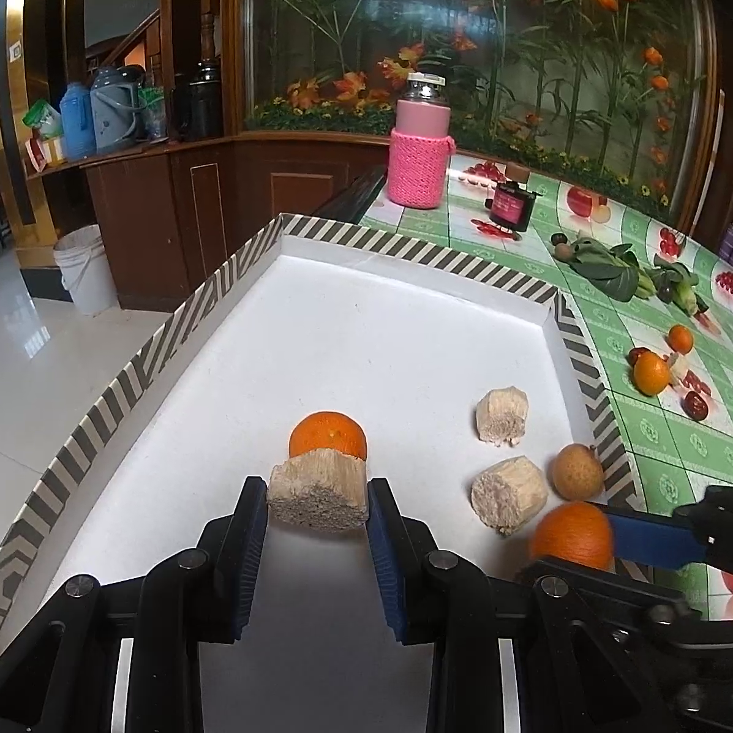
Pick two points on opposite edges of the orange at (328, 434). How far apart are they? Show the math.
Physical size ≈ 2.9 cm
Edges: (291, 433), (365, 436)
Size in the image = √((365 - 291)² + (436 - 433)²) = 74 px
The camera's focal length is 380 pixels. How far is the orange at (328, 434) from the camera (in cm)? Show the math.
Depth = focal length · physical size / size in the image = 380 · 2.9 / 74 = 14.9 cm
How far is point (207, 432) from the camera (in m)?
0.166
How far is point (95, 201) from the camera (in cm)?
118.0
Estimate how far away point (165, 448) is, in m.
0.157
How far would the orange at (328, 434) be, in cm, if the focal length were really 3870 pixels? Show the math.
Depth = focal length · physical size / size in the image = 3870 · 2.9 / 74 = 151.7 cm
